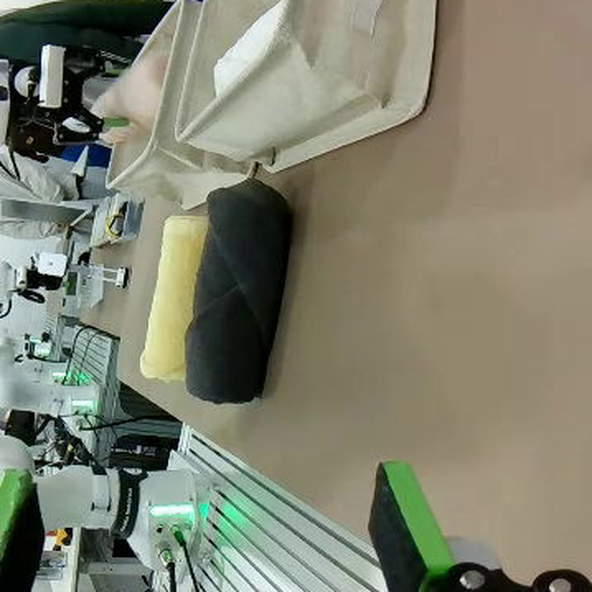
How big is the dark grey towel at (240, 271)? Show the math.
True span ≈ 21.7 cm
Edge pixels: (220, 401), (256, 179)
Span in pixels = sqrt((256 - 220)^2 + (401 - 179)^2) = 225 px
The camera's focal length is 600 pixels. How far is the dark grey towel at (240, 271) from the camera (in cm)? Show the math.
Depth = focal length * true span / span in pixels = 600 * 21.7 / 225 = 57.9 cm
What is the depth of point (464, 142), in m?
0.376
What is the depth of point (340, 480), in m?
0.453
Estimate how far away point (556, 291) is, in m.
0.293
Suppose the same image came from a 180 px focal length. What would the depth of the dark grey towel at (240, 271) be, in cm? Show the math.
Depth = focal length * true span / span in pixels = 180 * 21.7 / 225 = 17.4 cm
